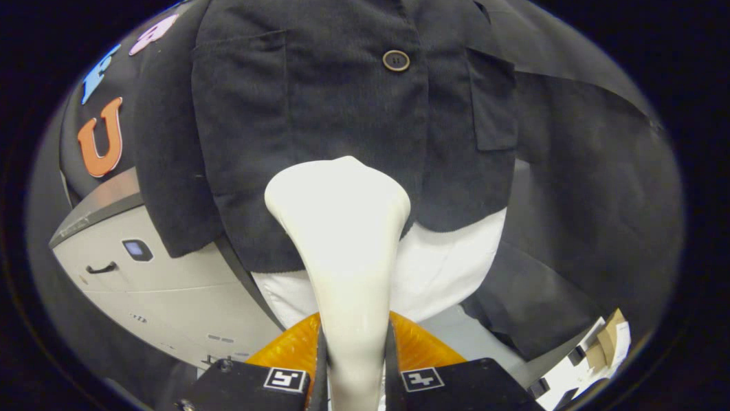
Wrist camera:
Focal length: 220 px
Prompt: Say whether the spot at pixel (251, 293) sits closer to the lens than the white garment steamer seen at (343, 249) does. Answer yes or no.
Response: no

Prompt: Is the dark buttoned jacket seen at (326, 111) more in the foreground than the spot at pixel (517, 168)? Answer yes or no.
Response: yes

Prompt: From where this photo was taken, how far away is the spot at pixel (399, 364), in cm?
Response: I'd estimate 6.8 centimeters.

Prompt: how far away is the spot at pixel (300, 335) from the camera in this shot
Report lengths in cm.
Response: Depth: 9.6 centimeters.

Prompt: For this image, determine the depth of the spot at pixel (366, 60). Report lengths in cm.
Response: Depth: 13.8 centimeters.

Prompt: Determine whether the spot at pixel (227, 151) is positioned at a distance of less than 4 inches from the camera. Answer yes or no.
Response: no

